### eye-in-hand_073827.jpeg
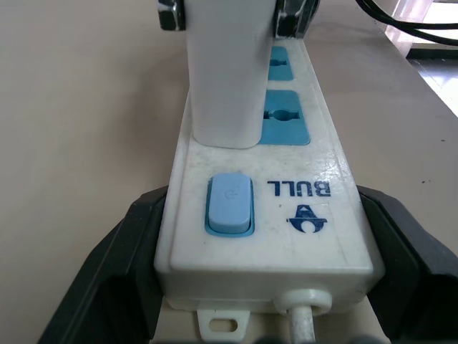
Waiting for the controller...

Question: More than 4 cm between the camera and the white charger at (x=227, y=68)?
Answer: yes

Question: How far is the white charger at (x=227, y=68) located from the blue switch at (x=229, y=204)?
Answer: around 3.6 cm

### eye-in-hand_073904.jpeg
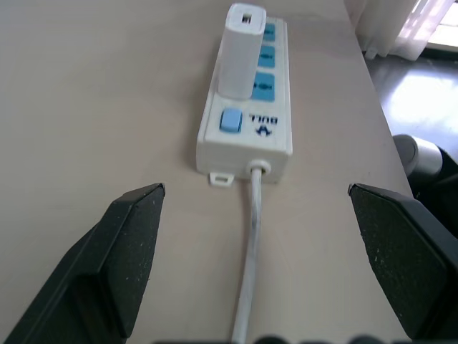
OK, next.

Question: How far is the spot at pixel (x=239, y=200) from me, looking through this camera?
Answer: around 17.1 cm

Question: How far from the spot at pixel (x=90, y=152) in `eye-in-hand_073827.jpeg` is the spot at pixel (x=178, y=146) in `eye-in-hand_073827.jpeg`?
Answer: around 5.6 cm

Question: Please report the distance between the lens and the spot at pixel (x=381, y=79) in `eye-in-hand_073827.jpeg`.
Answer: around 18.3 cm

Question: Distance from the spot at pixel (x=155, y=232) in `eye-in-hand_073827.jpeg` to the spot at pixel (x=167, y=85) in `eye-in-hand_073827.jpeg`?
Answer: around 11.8 cm

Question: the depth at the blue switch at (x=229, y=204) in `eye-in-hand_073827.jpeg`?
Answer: around 7.6 cm

